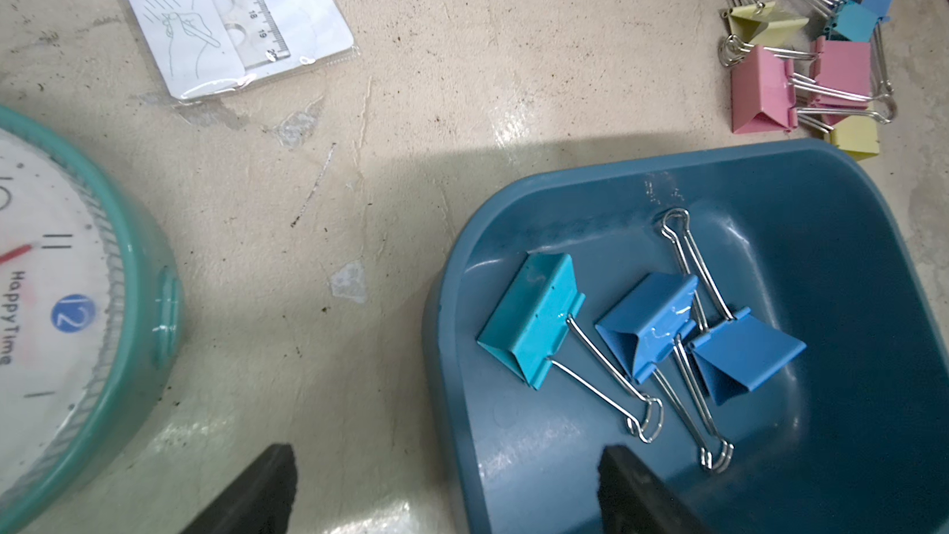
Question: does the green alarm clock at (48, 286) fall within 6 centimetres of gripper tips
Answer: nope

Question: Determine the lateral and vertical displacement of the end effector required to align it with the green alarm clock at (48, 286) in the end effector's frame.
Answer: left 11.0 centimetres and up 3.2 centimetres

